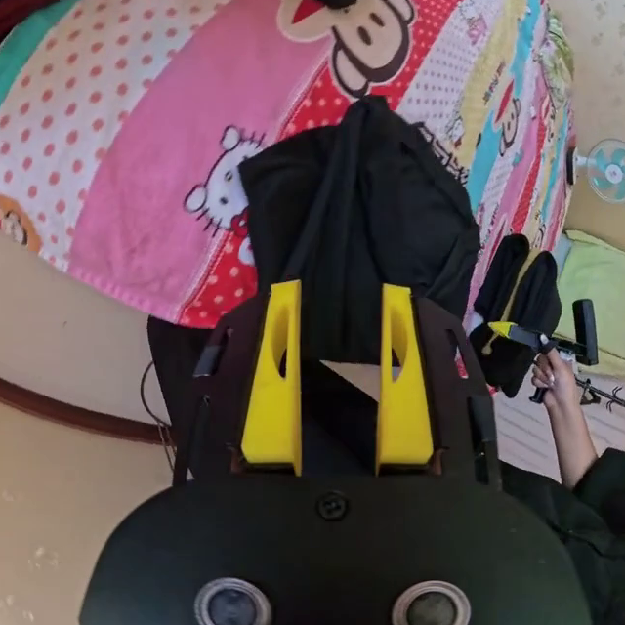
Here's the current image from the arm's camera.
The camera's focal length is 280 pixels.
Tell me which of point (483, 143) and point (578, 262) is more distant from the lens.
point (578, 262)
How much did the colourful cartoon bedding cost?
I can't tell its price from the photo.
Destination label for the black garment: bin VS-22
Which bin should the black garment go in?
Bin VS-22
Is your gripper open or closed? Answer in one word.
Open
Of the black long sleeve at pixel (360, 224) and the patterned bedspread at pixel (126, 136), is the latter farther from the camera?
no
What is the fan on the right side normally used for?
Blowing air to cool people
